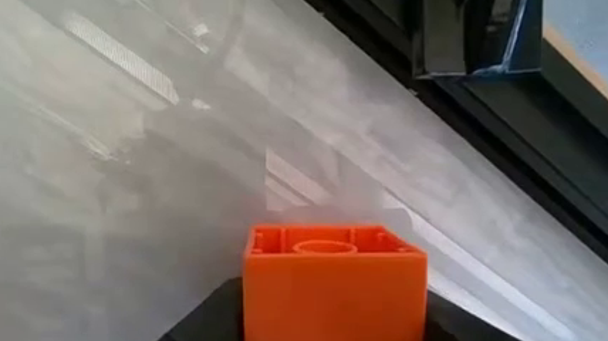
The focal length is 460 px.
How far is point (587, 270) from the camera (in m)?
0.12
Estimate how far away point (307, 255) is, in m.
0.08
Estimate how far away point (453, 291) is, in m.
0.12
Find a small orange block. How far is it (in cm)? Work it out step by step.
Pixel: (335, 293)
Opposite edges: (243, 298), (426, 298)
Size in pixels = 426 - 243 = 183 px
Actual size ≈ 3.3 cm
Depth = focal length × actual size / size in pixels = 460 × 3.3 / 183 = 8.3 cm
